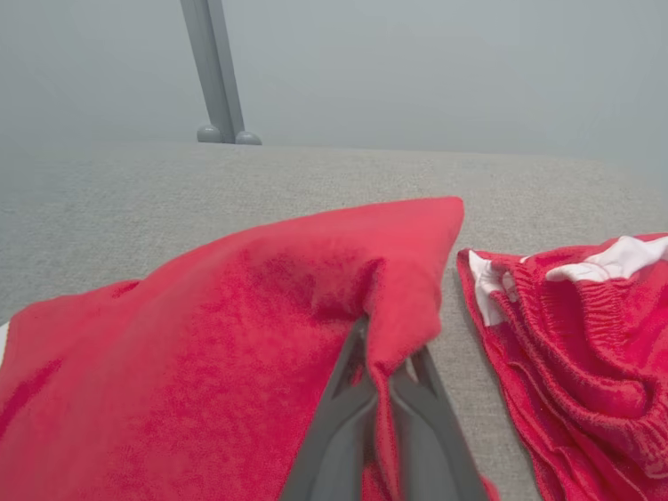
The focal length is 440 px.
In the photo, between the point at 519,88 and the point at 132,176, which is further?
the point at 519,88

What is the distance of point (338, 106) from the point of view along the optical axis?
2.221 ft

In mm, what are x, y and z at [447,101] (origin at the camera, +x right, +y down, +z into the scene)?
(166, -218, 647)

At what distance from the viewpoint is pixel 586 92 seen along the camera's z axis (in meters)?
0.61

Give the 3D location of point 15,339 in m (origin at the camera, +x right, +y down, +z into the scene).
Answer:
(-0.139, 0.039, 0.200)

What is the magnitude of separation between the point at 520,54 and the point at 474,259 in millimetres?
486

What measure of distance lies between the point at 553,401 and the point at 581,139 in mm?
606

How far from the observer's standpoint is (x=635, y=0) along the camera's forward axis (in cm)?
53.3

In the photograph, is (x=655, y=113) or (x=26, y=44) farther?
(x=26, y=44)

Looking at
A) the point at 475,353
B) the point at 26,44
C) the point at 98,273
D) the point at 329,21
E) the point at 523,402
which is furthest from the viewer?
the point at 26,44

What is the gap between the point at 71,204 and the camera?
12.65 inches

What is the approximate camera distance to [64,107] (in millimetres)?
745

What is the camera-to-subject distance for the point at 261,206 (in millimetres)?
316

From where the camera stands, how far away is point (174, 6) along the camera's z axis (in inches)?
25.00

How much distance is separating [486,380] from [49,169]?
0.36m

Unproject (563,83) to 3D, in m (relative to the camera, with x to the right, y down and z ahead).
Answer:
(0.322, -0.236, 0.607)

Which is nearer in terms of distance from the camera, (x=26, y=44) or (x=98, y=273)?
(x=98, y=273)

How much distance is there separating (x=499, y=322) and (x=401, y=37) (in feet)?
1.66

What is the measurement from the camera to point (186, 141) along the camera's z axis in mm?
758

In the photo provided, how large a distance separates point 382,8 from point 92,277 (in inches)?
19.90

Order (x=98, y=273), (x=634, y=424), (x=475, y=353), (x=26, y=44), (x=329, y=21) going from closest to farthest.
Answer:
(x=634, y=424) < (x=475, y=353) < (x=98, y=273) < (x=329, y=21) < (x=26, y=44)

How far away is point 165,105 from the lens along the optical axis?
72.5 cm
